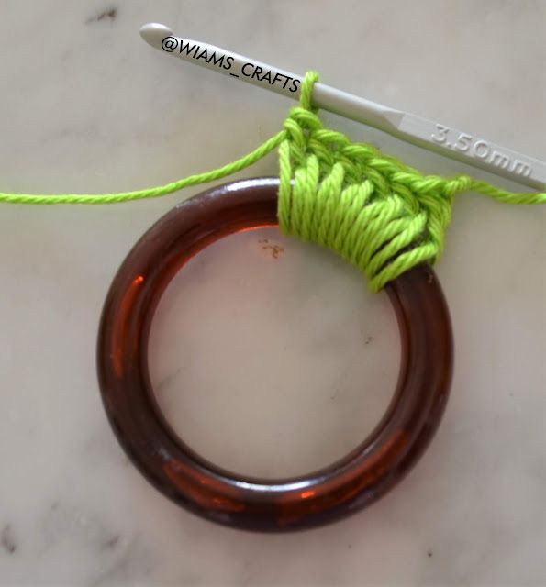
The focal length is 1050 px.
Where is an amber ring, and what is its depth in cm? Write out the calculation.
Pixel: (224, 483)
Edges: (108, 296), (414, 461)
Size in pixels = √((414 - 108)² + (461 - 296)²) = 348 px
Real size ≈ 5.5 cm
Distance from the camera = focal length × real size / size in pixels = 1050 × 5.5 / 348 = 16.6 cm
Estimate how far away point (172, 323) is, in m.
0.178
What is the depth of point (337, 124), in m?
0.178
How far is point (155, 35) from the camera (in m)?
0.174
